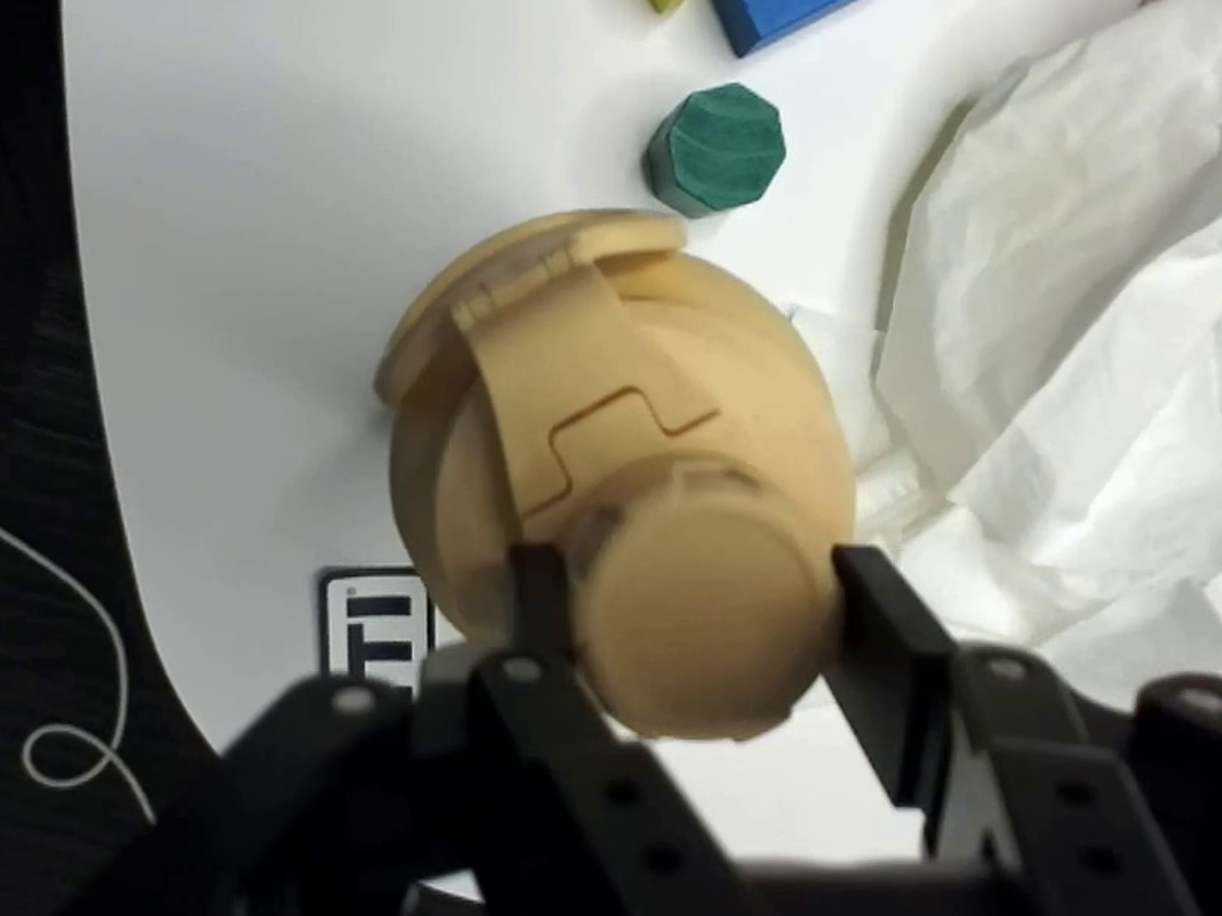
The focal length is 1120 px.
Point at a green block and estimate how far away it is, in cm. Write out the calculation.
Location: (712, 163)
Edges: (698, 93), (729, 208)
Size in pixels = sqrt((729 - 698)**2 + (208 - 93)**2) = 119 px
Actual size ~ 3.9 cm
Distance from the camera = focal length * actual size / size in pixels = 1120 * 3.9 / 119 = 36.7 cm
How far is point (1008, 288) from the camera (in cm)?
38.6
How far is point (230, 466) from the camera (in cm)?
43.3
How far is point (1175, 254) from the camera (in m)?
0.339
